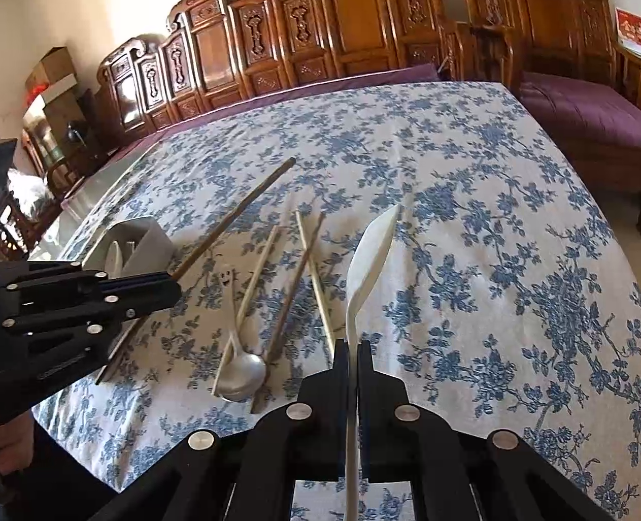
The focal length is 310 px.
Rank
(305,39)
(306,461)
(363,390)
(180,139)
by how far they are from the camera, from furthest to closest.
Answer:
1. (305,39)
2. (180,139)
3. (363,390)
4. (306,461)

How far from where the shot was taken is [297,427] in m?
0.073

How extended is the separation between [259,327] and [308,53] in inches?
51.64

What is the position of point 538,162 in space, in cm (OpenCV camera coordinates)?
(28.1, -13.4, 32.2)

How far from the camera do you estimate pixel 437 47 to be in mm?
994

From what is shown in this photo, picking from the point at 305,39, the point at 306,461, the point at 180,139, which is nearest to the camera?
the point at 306,461

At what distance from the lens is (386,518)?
0.138m

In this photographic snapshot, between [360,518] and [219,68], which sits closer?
[360,518]

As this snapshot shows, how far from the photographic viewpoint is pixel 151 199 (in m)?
0.537

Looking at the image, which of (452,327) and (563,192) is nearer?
(452,327)

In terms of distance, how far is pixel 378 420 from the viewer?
7.5 cm

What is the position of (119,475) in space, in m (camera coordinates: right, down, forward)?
(-0.194, 0.192, 0.191)

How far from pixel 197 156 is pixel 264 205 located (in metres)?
0.333

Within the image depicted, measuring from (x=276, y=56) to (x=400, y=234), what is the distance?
130.7 cm

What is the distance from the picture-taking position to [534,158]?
1.078ft

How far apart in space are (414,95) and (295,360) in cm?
56.2

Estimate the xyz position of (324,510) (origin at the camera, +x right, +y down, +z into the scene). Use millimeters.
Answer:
(-2, 157, 151)

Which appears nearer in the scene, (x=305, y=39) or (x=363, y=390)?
(x=363, y=390)

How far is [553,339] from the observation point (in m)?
0.180

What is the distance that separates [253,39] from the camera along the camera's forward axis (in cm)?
117.0

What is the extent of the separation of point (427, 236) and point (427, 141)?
0.199 meters

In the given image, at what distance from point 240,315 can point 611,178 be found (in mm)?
1012

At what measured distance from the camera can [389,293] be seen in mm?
253
